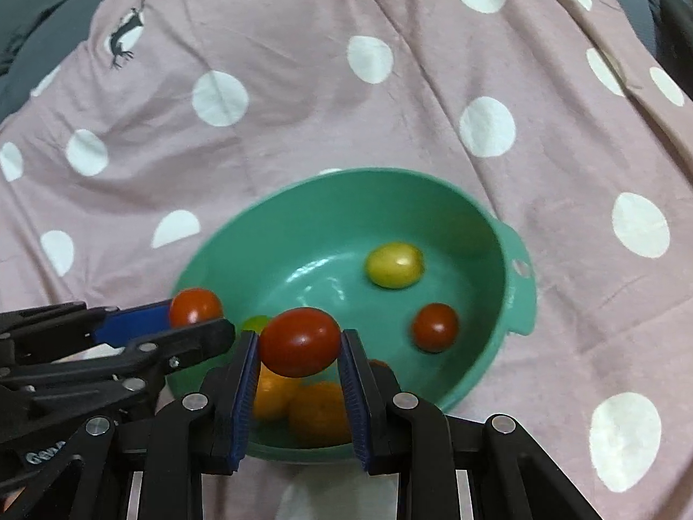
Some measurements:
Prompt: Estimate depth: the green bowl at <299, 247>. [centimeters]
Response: about 27.5 cm

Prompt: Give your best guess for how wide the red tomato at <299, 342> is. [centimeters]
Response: about 2.9 cm

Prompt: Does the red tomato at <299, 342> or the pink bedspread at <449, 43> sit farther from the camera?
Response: the pink bedspread

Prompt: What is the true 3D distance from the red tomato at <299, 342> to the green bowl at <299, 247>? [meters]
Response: about 0.167 m

